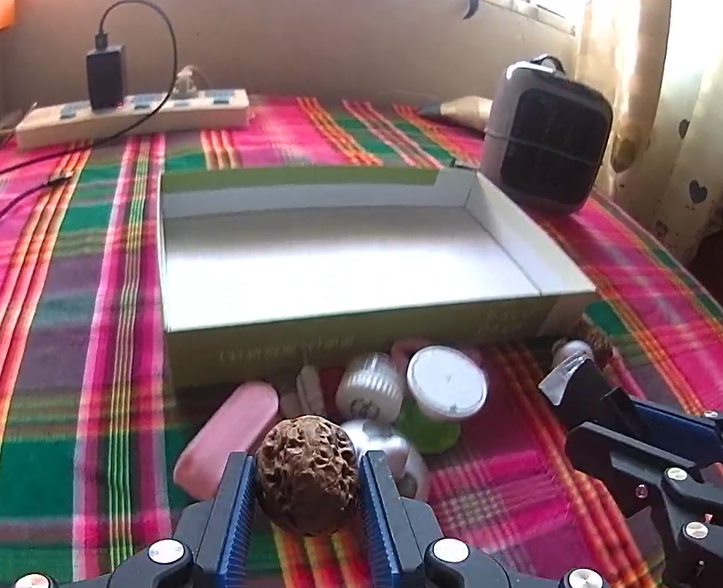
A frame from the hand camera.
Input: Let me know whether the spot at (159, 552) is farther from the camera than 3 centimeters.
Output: yes
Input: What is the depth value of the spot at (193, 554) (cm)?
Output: around 6.8 centimeters
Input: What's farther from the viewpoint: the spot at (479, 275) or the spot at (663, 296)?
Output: the spot at (663, 296)
